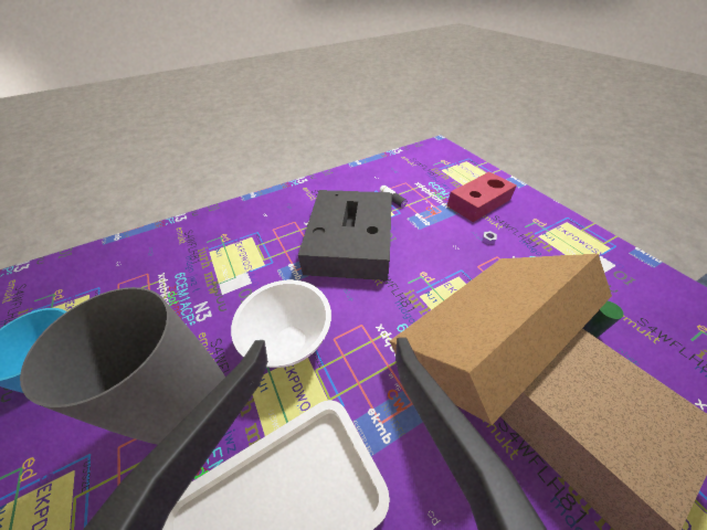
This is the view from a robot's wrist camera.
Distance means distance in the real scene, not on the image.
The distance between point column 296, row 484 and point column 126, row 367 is 16.0 centimeters.
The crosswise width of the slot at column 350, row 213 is 1.6 centimeters.
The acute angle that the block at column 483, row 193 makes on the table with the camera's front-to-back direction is 56 deg.
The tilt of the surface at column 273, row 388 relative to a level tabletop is 0 deg.
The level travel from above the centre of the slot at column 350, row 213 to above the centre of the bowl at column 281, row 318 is 17.6 centimeters.
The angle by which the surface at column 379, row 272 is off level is 90 deg.
